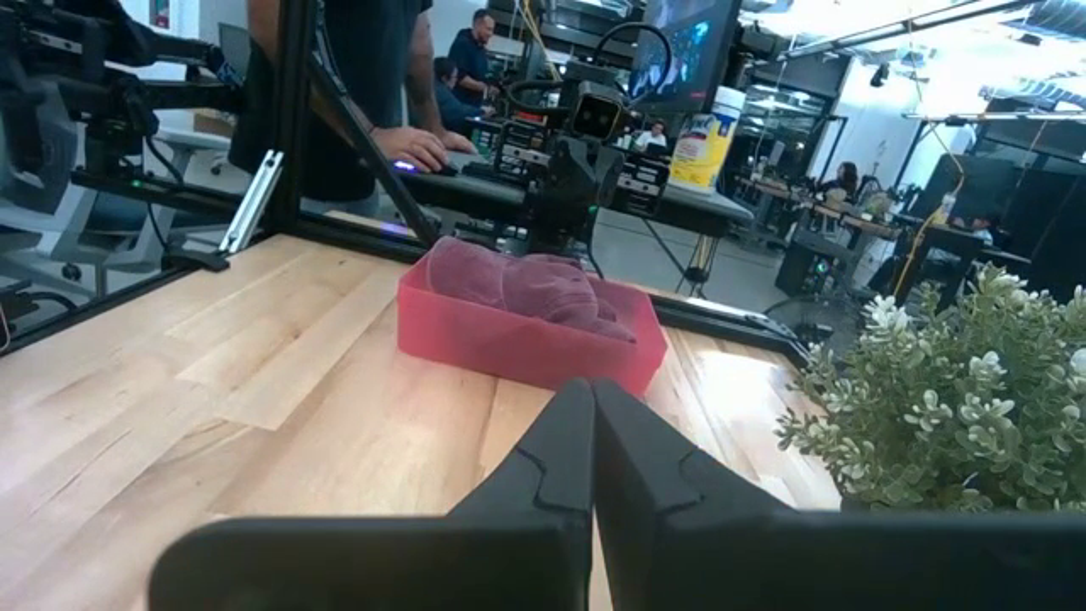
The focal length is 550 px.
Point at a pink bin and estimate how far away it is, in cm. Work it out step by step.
Position in the image: (521, 348)
Endpoints: (399, 313), (665, 344)
Span in pixels = √((665 - 399)² + (344 - 313)²) = 268 px
Actual span ≈ 24.9 cm
Distance from the camera = focal length × actual span / span in pixels = 550 × 24.9 / 268 = 51.1 cm
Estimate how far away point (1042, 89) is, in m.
4.21
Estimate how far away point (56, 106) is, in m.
0.62
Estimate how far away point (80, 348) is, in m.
0.40
